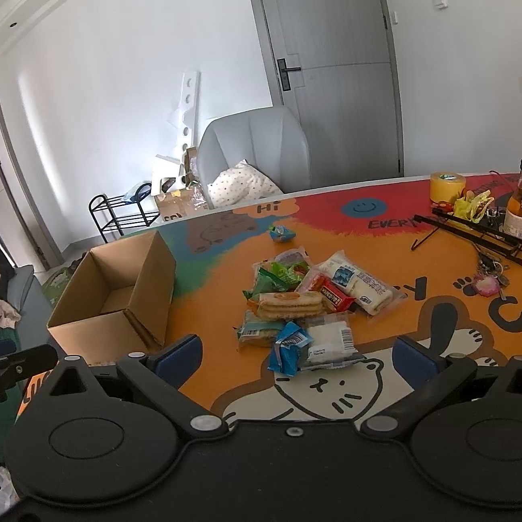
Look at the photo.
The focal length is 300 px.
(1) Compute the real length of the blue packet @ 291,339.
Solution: 5.8 centimeters
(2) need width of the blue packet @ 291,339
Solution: 3.1 centimeters
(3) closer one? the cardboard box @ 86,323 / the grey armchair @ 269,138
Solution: The cardboard box
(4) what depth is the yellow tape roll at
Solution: 54.0 centimeters
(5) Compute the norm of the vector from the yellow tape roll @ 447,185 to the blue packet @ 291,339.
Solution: 45.2 centimeters
